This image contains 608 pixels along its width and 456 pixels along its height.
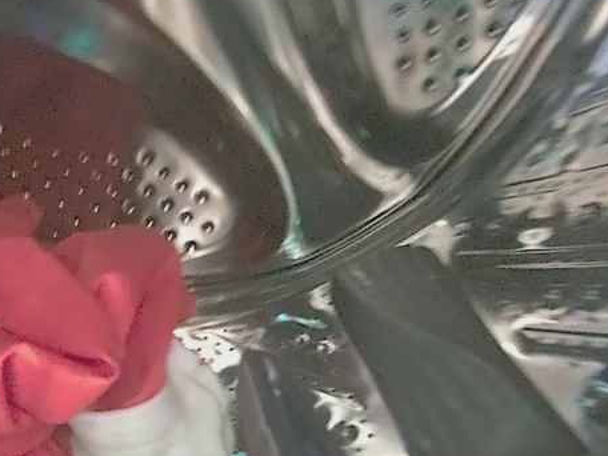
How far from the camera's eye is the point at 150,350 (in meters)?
0.248

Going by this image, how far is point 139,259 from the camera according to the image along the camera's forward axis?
0.838ft

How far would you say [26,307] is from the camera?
8.43 inches

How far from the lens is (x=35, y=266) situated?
223mm

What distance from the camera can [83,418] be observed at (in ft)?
0.772
